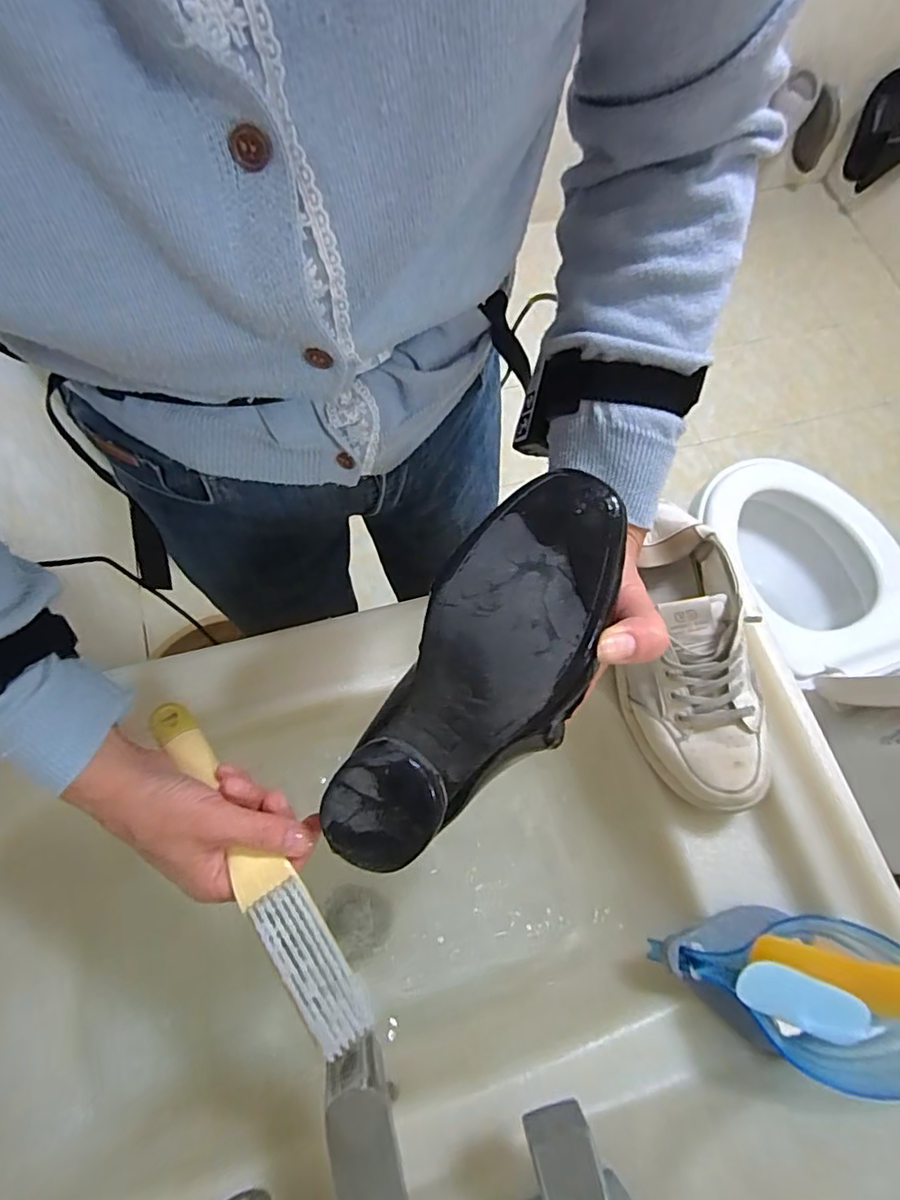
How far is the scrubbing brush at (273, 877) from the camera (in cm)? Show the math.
Opposite edges: (163, 704), (355, 1043)
Real size parallel to the image plane: about 23.3 cm
Size in pixels = sqrt((355 - 163)^2 + (1043 - 704)^2) = 390 px
Focal length: about 570 px
Depth = focal length * real size / size in pixels = 570 * 23.3 / 390 = 34.1 cm
